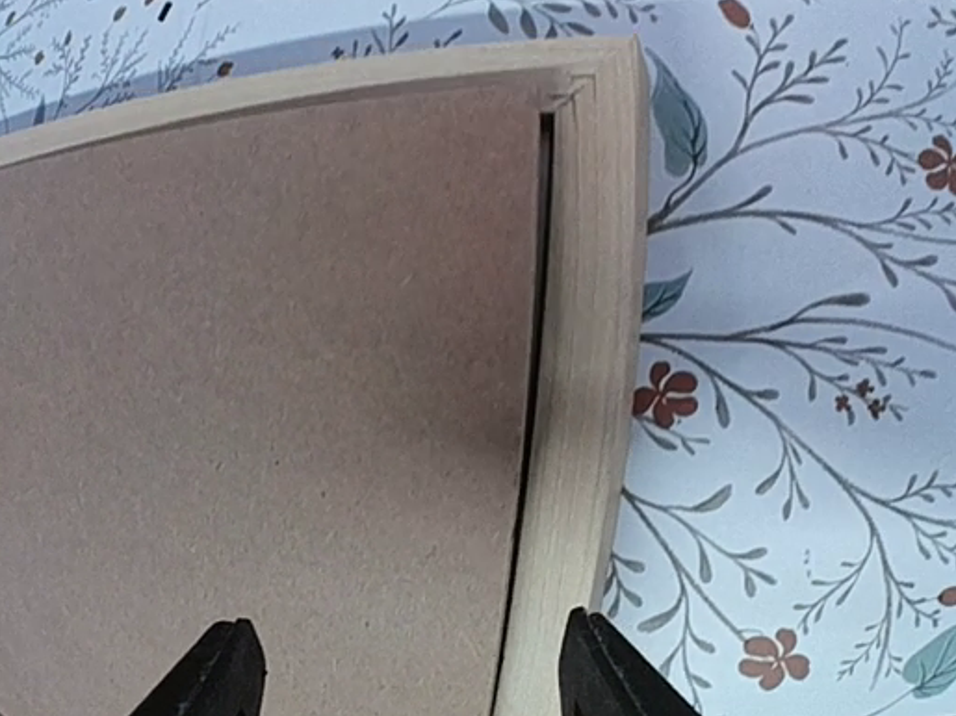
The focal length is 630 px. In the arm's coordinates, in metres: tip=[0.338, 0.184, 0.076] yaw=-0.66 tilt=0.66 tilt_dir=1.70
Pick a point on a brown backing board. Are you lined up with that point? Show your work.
Brown backing board: pixel (212, 358)
Spot straight below the gripper: (507, 557)
Error right in the picture ≈ -0.083 m
Error up in the picture ≈ 0.045 m
Picture right, in the arm's axes = (cos(yaw), sin(yaw)) = (cos(-0.66), sin(-0.66)) = (0.790, -0.613)
Picture up, in the arm's axes = (-sin(yaw), cos(yaw)) = (0.613, 0.790)
Move = error right × picture right + error up × picture up = -0.083 × (0.790, -0.613) + 0.045 × (0.613, 0.790) = (-0.038, 0.086) m
New position = tip + move = (0.338, 0.184) + (-0.038, 0.086) = (0.300, 0.270) m
Distance to move = √((-0.038)² + 0.086²) = 0.094 m
Lined up (within 0.02 m)? 0.094 ≥ 0.02, so no
